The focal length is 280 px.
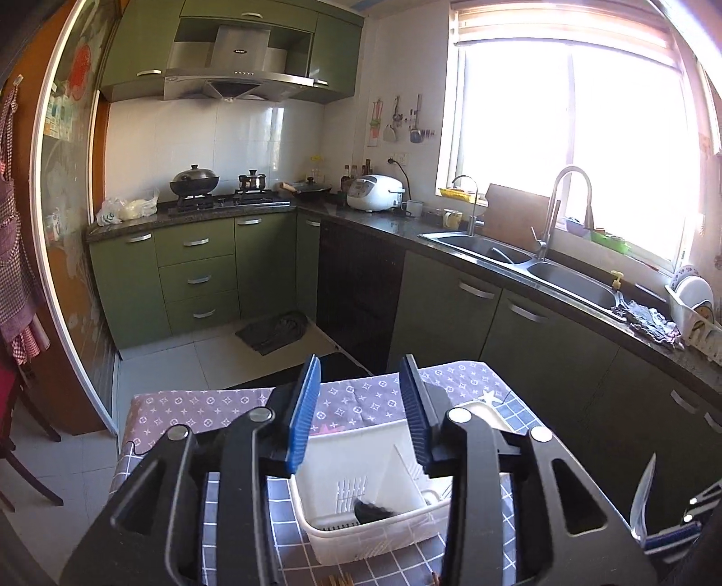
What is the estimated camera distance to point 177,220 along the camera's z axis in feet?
3.919

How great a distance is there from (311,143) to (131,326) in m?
1.907

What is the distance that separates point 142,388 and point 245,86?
1.872 m

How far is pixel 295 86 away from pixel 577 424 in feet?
7.120

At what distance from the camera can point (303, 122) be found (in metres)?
1.911

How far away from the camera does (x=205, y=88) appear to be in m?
1.186

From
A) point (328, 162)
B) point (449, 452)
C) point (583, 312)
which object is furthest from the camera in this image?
point (328, 162)

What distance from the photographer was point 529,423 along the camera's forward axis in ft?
1.108

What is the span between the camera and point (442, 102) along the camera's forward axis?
127.3cm

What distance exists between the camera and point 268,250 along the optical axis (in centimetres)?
162.4

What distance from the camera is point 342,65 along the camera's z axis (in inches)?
58.83

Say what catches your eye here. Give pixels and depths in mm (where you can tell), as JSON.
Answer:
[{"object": "white slotted utensil caddy", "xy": [361, 487]}, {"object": "stove", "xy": [217, 199], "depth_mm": 1596}, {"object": "sink", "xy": [564, 275], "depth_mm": 892}]

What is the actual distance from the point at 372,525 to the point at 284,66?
2.446 metres

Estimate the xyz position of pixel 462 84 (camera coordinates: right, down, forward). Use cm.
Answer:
(62.4, -126.9, 122.5)

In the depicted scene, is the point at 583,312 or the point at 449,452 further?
the point at 583,312

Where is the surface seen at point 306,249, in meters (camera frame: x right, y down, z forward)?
(-0.310, -0.275, 1.630)

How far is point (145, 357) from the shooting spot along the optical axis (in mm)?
1307

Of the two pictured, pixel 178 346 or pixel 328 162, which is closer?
pixel 178 346
